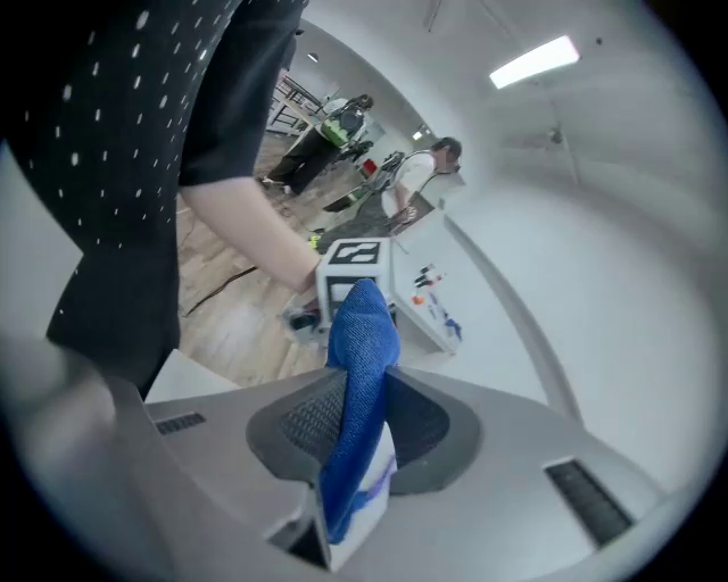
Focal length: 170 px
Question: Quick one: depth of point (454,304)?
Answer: about 1.85 m

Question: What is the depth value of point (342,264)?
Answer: about 0.15 m

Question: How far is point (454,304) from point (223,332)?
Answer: about 2.12 m

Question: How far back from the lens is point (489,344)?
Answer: about 1.28 m

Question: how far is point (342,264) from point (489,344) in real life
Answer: about 1.67 m

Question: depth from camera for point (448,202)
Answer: about 2.99 m

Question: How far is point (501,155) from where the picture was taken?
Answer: about 2.25 m

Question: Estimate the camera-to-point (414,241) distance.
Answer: about 3.49 m

